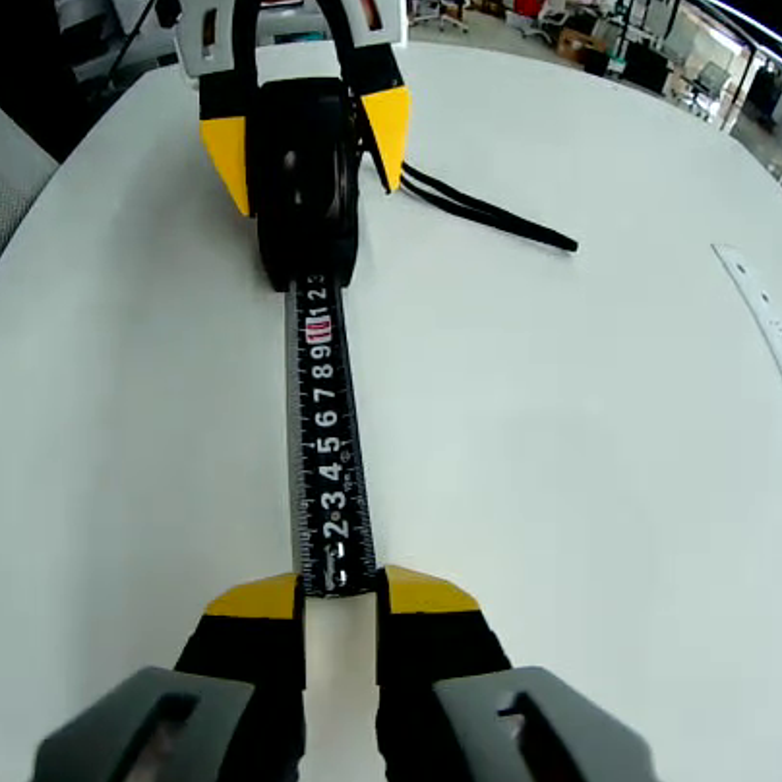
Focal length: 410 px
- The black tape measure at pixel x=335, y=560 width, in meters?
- 0.024 m
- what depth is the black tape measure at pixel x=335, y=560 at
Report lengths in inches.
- 4.6 in
